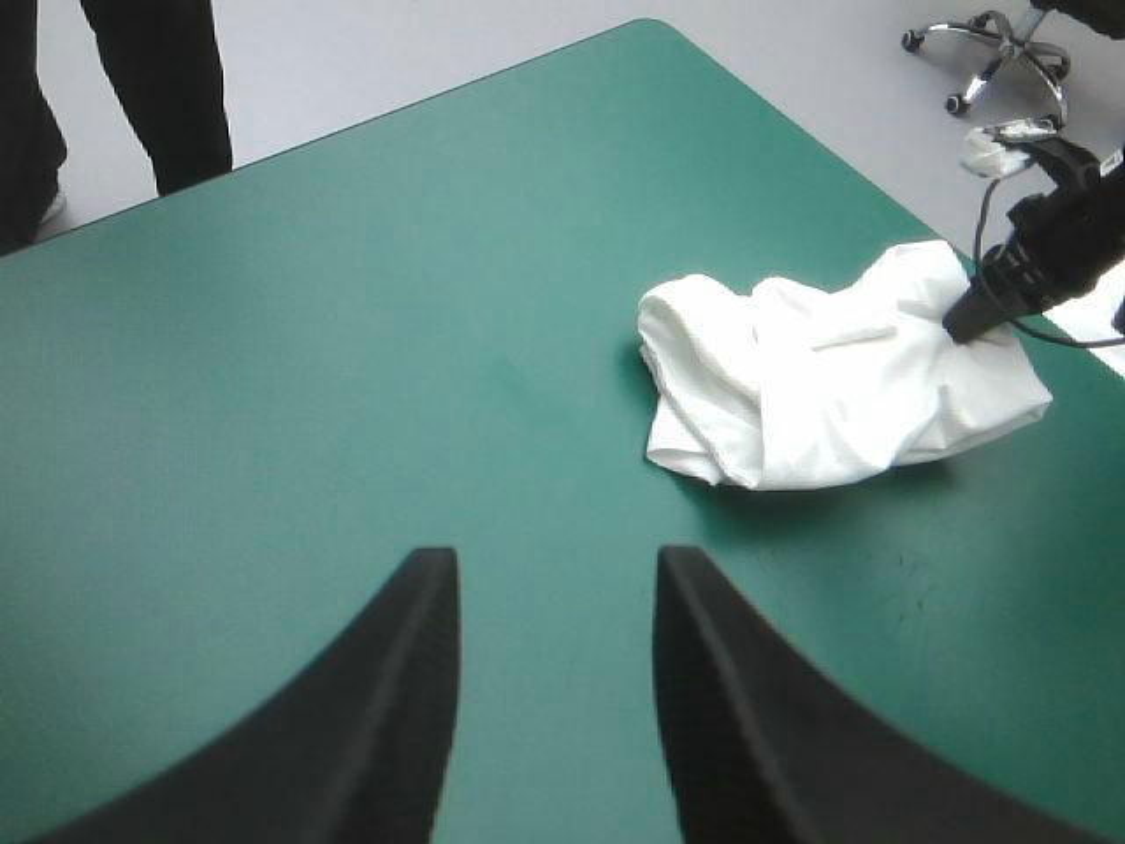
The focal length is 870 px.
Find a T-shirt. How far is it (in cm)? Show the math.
Location: (827, 389)
Endpoints: (658, 396), (1020, 343)
Span in pixels = sqrt((1020 - 658)^2 + (396 - 343)^2) = 366 px
Physical span ≈ 24.0 cm
Distance = focal length * physical span / span in pixels = 870 * 24.0 / 366 = 57.0 cm
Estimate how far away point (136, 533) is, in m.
0.50
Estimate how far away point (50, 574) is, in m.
0.48
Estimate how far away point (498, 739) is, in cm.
47.1
